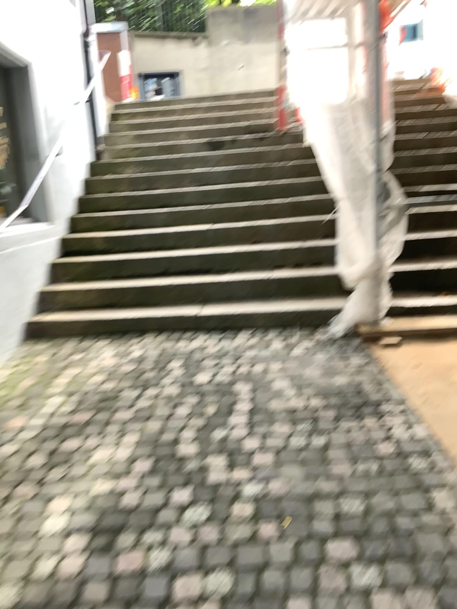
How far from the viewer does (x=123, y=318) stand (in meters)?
3.68

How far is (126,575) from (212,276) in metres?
2.63

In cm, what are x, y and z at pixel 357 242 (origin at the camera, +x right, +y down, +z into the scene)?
(84, -36, 330)

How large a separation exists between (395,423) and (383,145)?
1.73 meters

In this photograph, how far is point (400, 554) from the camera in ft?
5.42

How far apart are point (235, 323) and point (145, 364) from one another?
755 mm

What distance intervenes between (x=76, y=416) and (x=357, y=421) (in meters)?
1.39

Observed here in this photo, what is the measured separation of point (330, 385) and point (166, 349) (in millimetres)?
1110

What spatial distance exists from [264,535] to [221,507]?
22 centimetres

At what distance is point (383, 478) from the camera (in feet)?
6.52

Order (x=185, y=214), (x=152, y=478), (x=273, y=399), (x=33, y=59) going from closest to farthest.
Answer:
(x=152, y=478), (x=273, y=399), (x=33, y=59), (x=185, y=214)

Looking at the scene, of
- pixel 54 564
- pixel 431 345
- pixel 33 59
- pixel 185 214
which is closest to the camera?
pixel 54 564

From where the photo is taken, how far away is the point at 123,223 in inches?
183

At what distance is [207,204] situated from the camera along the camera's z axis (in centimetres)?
488

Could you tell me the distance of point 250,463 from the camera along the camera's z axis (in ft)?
7.03

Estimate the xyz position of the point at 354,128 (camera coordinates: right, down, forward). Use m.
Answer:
(1.01, -1.34, 4.02)

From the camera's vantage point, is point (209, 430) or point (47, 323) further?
point (47, 323)

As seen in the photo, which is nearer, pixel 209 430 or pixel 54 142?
pixel 209 430

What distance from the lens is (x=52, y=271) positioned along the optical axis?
4168 mm

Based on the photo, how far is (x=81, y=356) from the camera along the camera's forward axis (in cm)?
325

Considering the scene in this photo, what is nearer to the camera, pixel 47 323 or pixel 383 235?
pixel 383 235

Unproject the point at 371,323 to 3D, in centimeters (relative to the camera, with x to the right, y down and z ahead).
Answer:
(92, 16, 324)

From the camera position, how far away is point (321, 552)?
169 cm
